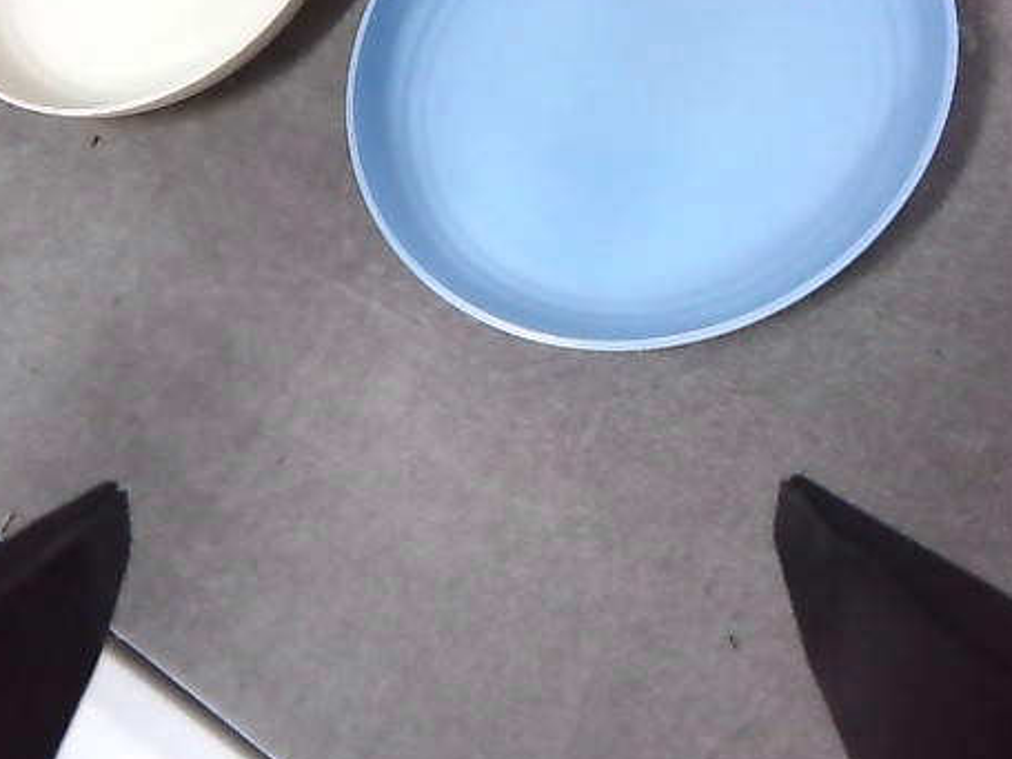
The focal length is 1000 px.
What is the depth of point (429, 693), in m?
0.318
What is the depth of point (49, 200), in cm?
42.3
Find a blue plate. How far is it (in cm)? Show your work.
Pixel: (653, 63)
Opposite edges: (351, 74), (953, 74)
Span in pixels = 953 - 351 = 602 px
Physical span ~ 19.7 cm
Depth = focal length * physical span / span in pixels = 1000 * 19.7 / 602 = 32.7 cm
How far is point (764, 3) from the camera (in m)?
0.345
